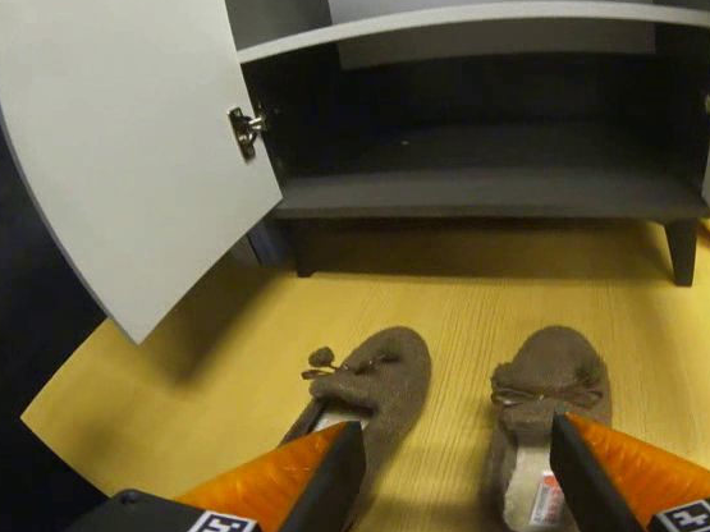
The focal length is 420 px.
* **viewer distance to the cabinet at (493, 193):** 0.352 m
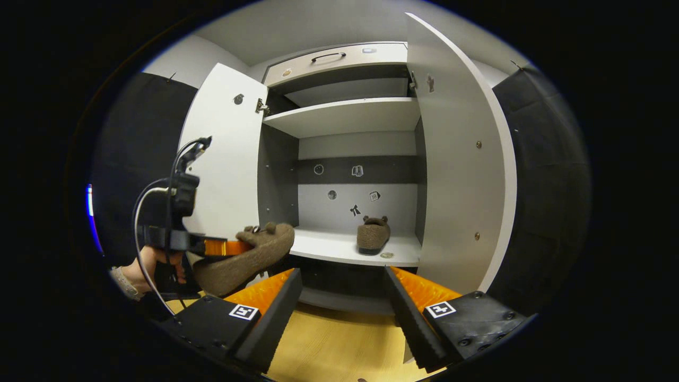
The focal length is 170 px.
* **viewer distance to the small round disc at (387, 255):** 0.401 m
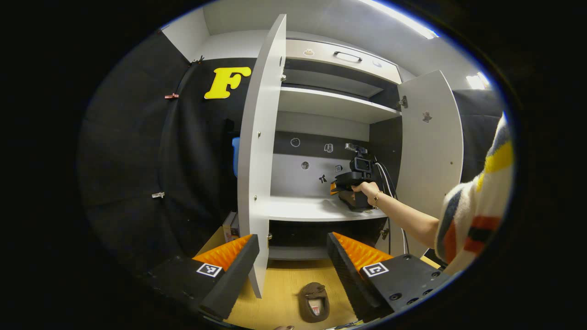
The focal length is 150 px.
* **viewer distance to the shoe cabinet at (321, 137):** 0.669 m
